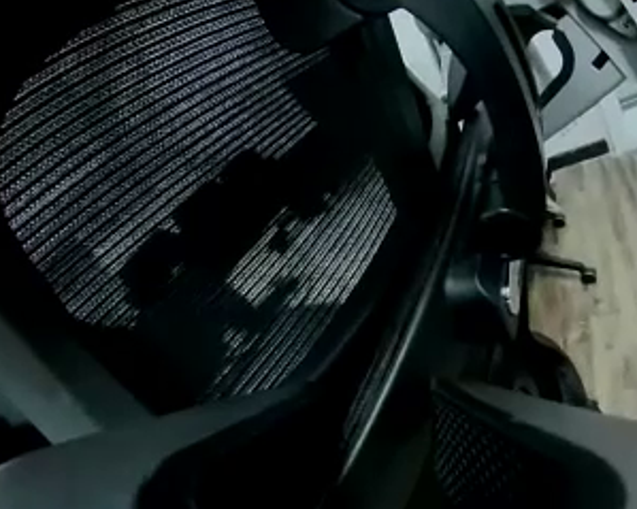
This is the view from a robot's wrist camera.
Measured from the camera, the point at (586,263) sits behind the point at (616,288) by 16.8 cm.
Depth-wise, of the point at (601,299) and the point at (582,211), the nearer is the point at (601,299).
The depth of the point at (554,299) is 107.3 cm.
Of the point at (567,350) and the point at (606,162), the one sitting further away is the point at (606,162).
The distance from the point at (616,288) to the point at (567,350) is 30.3 cm.
